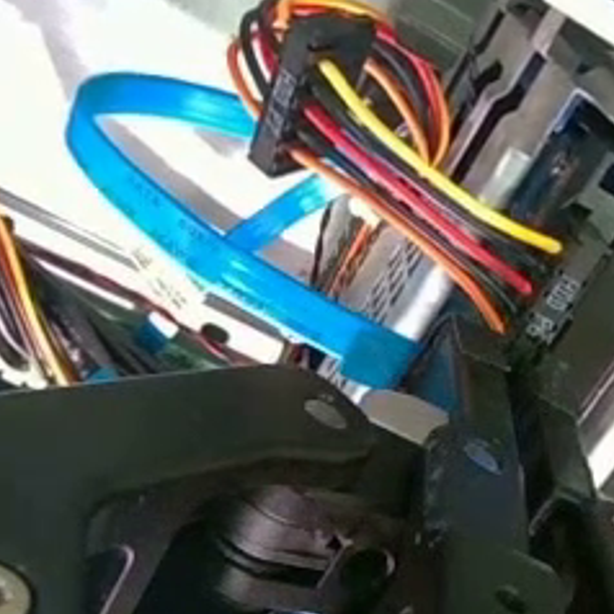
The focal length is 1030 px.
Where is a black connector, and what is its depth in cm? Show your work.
Position in the image: (328, 37)
Opposite edges: (275, 174), (339, 16)
Size in the image = sqrt((339 - 275)^2 + (174 - 16)^2) = 170 px
True size: about 2.5 cm
Depth = focal length * true size / size in the image = 1030 * 2.5 / 170 = 15.1 cm
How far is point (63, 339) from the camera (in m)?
0.26
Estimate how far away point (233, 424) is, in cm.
10.5
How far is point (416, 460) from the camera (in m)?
0.13
